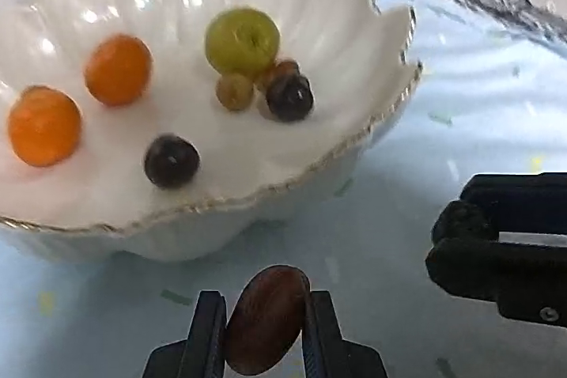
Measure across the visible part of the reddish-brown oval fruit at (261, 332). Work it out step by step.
Actual size ≈ 3.1 cm
Edge pixels: (242, 375), (293, 266)
Apparent size = √((293 - 242)² + (375 - 266)²) = 120 px
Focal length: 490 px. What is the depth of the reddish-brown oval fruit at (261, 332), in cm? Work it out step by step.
Depth = focal length · actual size / apparent size = 490 · 3.1 / 120 = 12.7 cm
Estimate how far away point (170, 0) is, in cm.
34.9
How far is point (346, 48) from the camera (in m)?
0.289
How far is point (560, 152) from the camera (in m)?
0.265
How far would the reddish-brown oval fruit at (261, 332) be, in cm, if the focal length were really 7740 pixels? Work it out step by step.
Depth = focal length · actual size / apparent size = 7740 · 3.1 / 120 = 199.9 cm
